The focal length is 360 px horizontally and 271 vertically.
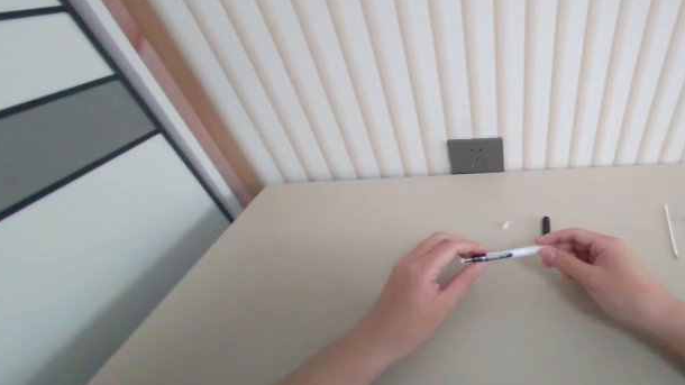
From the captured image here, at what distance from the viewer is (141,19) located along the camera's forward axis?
1.641ft

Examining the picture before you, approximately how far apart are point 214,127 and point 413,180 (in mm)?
310

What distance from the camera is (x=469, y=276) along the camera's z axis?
37.2 centimetres

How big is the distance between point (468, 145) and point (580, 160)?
43.19 inches

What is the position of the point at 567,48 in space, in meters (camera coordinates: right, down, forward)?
(0.671, -0.587, 0.915)

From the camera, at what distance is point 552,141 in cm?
127.4

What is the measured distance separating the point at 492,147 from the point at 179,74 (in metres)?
0.44

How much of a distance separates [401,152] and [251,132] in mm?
221

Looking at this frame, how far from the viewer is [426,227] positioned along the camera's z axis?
1.674 feet

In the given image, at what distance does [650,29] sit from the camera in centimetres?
76.0

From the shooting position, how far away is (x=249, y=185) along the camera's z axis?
0.74 m

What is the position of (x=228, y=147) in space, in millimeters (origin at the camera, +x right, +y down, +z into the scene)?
(-167, -99, 680)

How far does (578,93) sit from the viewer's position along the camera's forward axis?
3.410 feet

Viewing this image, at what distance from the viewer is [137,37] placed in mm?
523

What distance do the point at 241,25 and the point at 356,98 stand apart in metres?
0.17

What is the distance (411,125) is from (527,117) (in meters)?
0.89

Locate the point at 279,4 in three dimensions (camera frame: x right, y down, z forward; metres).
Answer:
(-0.083, -0.281, 0.420)

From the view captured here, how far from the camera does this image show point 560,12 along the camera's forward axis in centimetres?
81.9
